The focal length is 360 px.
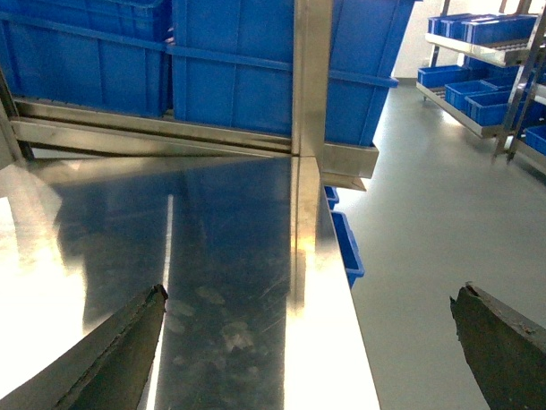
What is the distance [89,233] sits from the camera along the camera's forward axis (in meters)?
0.496

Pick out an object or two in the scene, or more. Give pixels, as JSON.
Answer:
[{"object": "grey floor", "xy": [430, 197]}]

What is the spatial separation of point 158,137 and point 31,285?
16.81 inches

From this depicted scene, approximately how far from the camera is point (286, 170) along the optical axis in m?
0.697

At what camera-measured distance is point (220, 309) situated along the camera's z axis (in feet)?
1.224

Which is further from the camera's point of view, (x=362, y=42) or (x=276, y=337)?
(x=362, y=42)

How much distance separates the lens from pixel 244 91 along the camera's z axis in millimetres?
762

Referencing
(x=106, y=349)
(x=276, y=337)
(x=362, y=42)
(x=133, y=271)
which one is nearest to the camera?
(x=106, y=349)

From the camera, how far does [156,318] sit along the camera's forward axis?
98 millimetres

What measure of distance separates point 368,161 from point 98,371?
78.8 cm

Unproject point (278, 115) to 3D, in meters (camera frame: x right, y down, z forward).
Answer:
(0.012, -0.196, 0.784)

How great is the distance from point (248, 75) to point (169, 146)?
21.9 cm

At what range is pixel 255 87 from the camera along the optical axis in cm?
75.7

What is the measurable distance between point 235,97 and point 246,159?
5.59 inches

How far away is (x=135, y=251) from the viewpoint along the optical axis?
0.462 m

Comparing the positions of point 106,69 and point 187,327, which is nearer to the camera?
point 187,327

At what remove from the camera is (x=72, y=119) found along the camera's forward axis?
76.0cm

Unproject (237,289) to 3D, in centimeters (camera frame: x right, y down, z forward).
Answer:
(-4.0, 9.5, 40.0)
